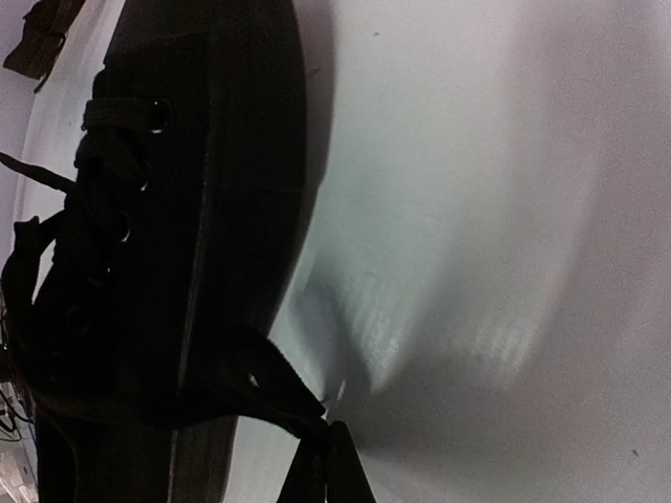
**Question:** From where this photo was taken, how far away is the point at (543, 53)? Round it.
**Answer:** The camera is 7 cm from the point at (543, 53).

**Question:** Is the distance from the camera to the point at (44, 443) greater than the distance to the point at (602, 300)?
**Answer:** Yes.

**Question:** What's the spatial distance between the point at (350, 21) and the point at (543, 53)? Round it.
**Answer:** Straight line: 6 cm.

